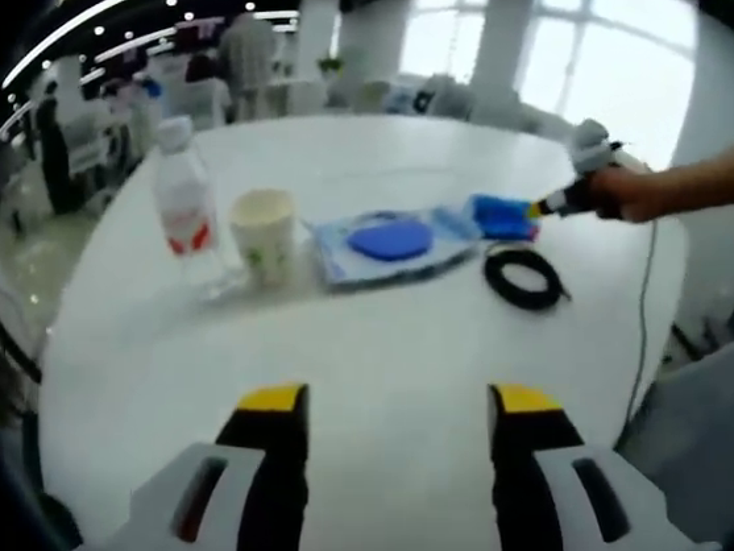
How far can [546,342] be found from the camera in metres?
0.240

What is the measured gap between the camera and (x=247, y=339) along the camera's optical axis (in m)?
0.223

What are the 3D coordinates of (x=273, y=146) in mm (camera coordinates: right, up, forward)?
(-233, 308, 604)

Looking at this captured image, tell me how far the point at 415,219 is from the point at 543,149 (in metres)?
1.190

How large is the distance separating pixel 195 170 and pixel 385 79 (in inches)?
124.83

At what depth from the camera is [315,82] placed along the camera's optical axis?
91.14 inches

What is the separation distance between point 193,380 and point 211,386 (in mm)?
19

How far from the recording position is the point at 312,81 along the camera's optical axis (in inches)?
90.68

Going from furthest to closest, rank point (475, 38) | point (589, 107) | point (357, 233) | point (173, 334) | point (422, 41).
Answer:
point (422, 41) → point (475, 38) → point (589, 107) → point (357, 233) → point (173, 334)

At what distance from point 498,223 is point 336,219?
0.235m

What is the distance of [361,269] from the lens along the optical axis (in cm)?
28.9

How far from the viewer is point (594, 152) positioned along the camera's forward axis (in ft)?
0.787

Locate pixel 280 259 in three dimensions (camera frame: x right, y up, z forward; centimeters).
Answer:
(-8.2, 1.5, 25.6)

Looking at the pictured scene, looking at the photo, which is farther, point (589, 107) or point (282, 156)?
point (589, 107)

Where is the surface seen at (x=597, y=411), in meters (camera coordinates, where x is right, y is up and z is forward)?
(0.214, -0.133, 0.174)

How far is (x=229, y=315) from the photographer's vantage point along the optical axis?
0.239 meters

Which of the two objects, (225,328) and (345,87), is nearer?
(225,328)

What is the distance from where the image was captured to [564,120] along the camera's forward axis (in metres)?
1.726

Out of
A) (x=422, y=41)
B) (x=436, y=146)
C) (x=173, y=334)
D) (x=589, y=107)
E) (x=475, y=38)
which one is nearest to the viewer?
(x=173, y=334)

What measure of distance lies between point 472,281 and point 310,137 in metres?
0.593

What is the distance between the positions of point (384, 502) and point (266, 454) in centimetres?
12.3

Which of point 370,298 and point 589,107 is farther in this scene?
point 589,107

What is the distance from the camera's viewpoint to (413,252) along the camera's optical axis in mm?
307
